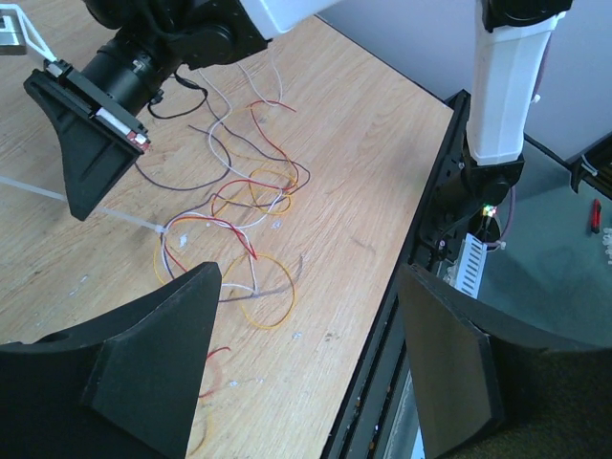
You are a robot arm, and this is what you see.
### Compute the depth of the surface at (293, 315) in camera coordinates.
~43.8 centimeters

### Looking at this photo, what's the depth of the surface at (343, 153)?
~58.1 centimeters

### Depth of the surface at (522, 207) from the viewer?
~67.2 centimeters

